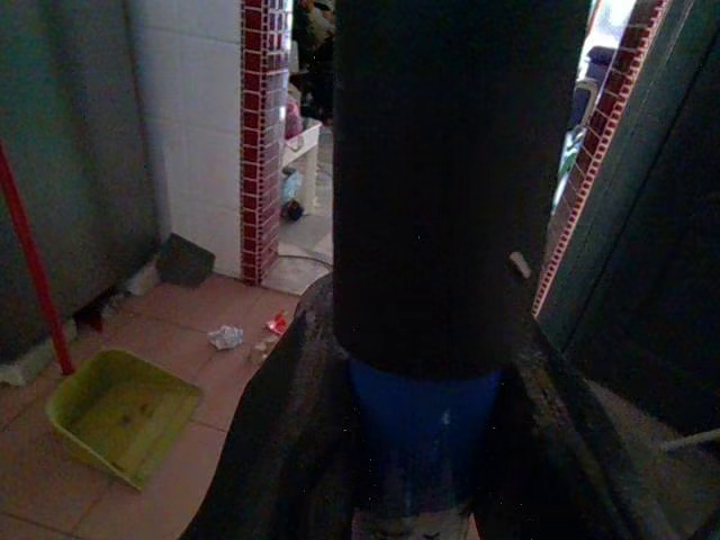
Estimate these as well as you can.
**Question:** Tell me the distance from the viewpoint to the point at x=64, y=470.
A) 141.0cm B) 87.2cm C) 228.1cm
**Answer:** B

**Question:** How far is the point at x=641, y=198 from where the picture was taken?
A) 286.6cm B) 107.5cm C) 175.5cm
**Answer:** B

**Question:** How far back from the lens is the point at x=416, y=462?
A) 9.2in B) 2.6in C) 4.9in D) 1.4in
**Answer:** B

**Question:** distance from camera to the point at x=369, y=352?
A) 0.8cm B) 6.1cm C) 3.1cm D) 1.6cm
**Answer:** B

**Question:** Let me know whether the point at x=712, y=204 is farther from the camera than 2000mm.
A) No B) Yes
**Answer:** A

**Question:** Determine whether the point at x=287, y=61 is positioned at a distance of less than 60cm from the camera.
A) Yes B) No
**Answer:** B

